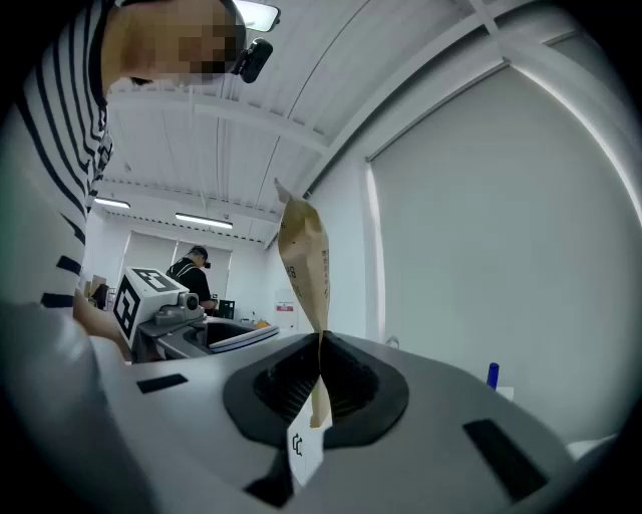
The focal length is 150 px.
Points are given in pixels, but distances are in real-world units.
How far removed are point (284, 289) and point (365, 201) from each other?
1.221 meters

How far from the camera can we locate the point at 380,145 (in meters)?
1.162

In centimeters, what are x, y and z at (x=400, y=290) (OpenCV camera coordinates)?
(48.9, 21.3, 88.0)

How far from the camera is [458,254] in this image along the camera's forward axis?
2.046ft

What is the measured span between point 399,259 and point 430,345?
0.548m

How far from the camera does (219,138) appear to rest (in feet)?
4.085

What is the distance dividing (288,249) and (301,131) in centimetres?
166.5

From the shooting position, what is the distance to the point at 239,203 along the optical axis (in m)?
2.460

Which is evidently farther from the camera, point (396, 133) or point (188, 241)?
point (188, 241)

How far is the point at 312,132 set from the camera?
1.290 meters

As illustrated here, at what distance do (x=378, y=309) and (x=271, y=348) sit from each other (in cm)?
99.5

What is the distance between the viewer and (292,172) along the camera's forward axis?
6.108 ft

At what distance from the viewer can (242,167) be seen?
5.618 ft

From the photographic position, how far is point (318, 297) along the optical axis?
0.096 meters

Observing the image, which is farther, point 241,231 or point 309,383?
point 241,231

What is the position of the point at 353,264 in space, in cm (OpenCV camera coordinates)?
(22.0, 5.7, 107.3)

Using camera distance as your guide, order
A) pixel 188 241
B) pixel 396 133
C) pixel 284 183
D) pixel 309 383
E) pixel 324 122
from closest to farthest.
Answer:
pixel 309 383, pixel 396 133, pixel 324 122, pixel 284 183, pixel 188 241
